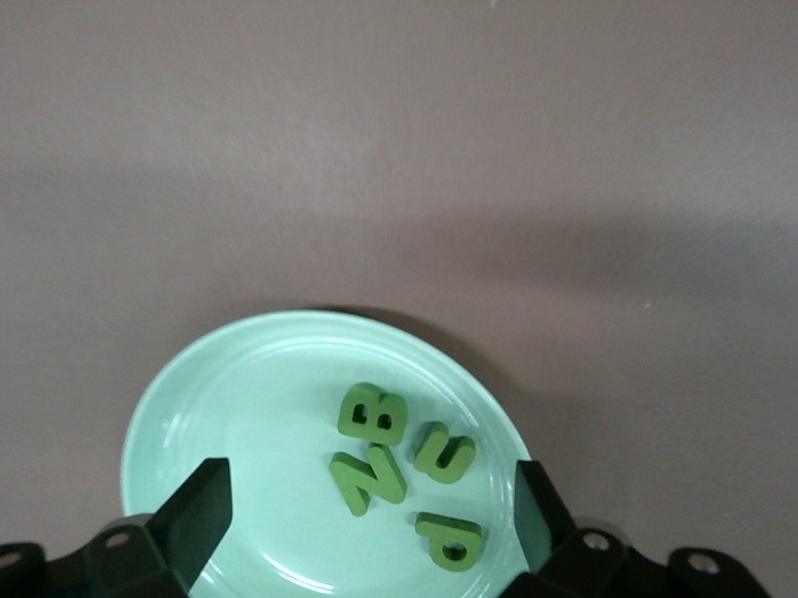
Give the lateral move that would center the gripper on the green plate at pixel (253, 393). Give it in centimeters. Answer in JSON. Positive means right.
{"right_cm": -6.3}

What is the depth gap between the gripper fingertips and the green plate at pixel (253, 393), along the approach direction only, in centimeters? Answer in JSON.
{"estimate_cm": 7.4}

